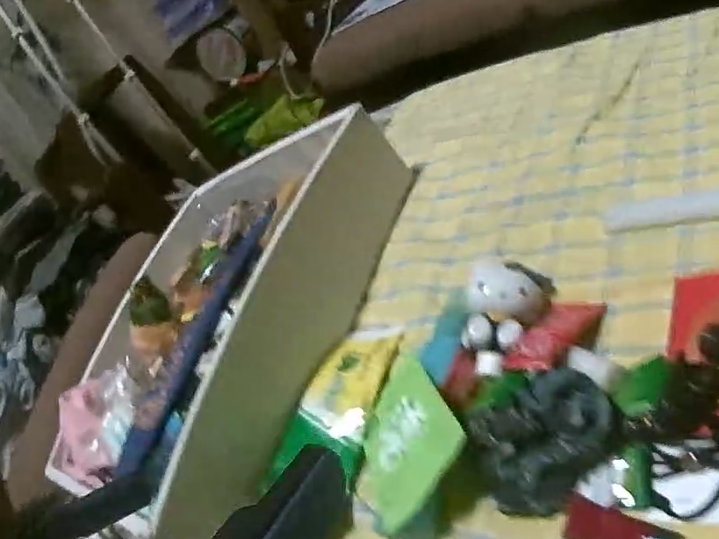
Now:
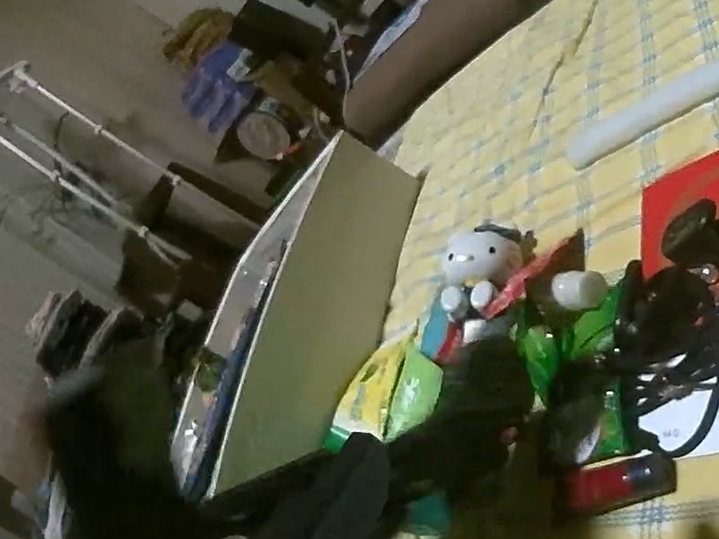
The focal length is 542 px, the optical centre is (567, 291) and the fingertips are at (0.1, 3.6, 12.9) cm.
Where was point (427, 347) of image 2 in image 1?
[431, 365]
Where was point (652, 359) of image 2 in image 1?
[680, 437]
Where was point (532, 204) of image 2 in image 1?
[554, 252]
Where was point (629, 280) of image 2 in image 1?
[671, 367]
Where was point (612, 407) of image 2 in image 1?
[632, 468]
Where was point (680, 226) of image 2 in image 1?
out of view
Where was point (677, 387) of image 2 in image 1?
[696, 464]
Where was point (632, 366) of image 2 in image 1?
[656, 438]
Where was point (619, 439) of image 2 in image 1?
[636, 495]
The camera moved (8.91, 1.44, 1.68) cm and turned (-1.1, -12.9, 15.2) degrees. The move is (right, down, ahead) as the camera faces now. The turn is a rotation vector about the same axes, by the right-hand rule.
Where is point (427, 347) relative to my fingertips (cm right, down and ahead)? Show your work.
Same point in image 1: (431, 365)
Lens distortion: small
Without the rotation = (431, 365) rotated by (1.1, 12.9, -15.2) degrees = (576, 369)
Parallax in x = 576 - 427 = 149 px
Pixels from centre = 576 - 567 = 9 px
Depth = (focal length × move right - pixels from centre × move ahead) / parallax = (542 × 8.91 - 9 × 1.68) / 149 = (4829.22 - 15.12) / 149 = 4814.1 / 149 = 32.3 cm
Right of the camera ≈ -8.5 cm
Down from the camera ≈ 3.4 cm
From the fingertips = (right, down, depth) - fingertips = (-8.5, 3.4, 32.3) - (0.1, 3.6, 12.9) = (-8.6, -0.2, 19.4) cm
Between the fingers? no
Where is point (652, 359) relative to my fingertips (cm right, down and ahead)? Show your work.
Same point in image 1: (680, 437)
Lens distortion: small
Without the rotation = (680, 437) rotated by (1.1, 12.9, -15.2) degrees = (851, 383)
Parallax in x = 851 - 652 = 199 px
Pixels from centre = 851 - 567 = 284 px
Depth = (focal length × move right - pixels from centre × move ahead) / parallax = (542 × 8.91 - 284 × 1.68) / 199 = (4829.22 - 477.12) / 199 = 4352.1 / 199 = 21.9 cm
Right of the camera = (x - centre x) × depth / focal length = (652 - 567) × 21.9 / 542 = 3.4 cm
Down from the camera = (y - centre y) × depth / focal length = (359 - 291) × 21.9 / 542 = 2.7 cm
From the fingertips = (right, down, depth) - fingertips = (3.4, 2.7, 21.9) - (0.1, 3.6, 12.9) = (3.3, -0.9, 9.0) cm
Between the fingers? no
